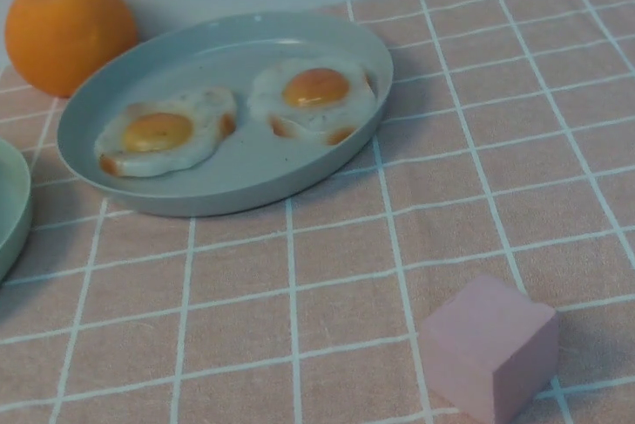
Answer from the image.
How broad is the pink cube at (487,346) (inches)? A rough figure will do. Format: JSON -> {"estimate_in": 2}
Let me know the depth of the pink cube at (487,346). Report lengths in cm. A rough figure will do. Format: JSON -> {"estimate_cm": 26}
